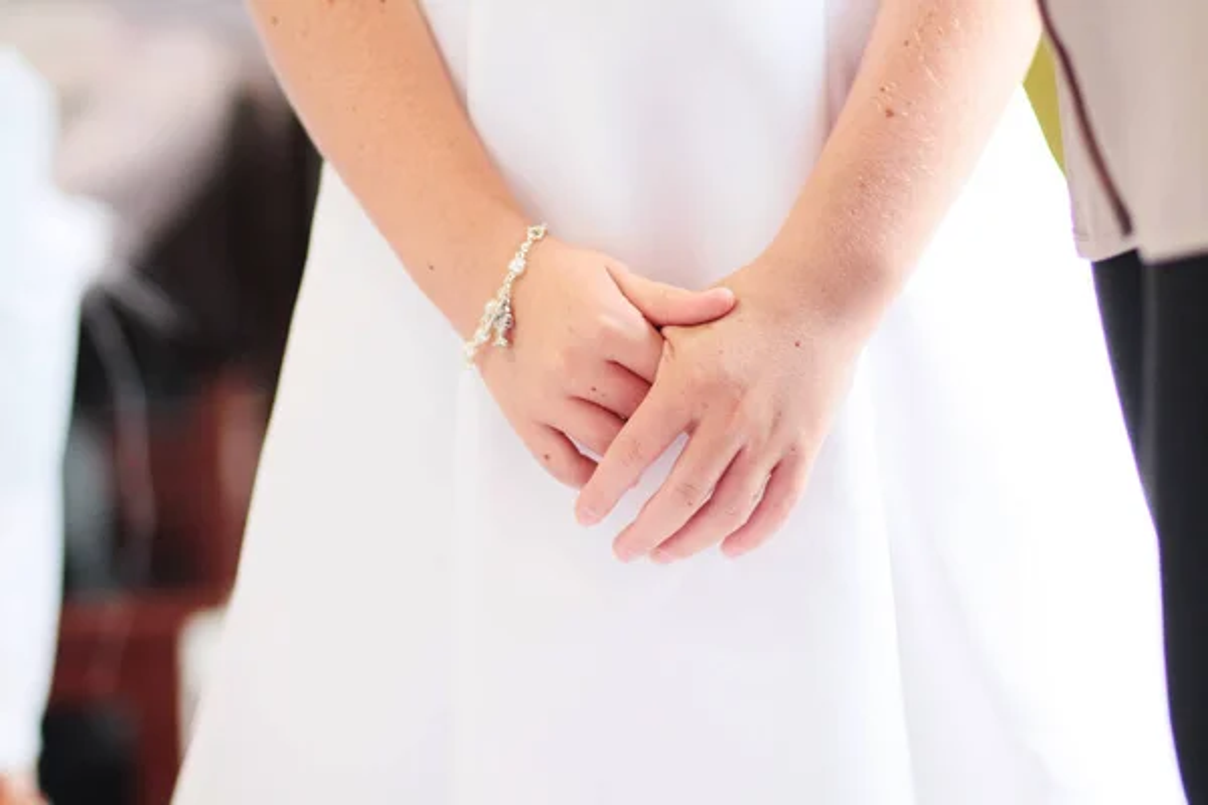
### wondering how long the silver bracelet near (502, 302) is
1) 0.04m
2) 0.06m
2

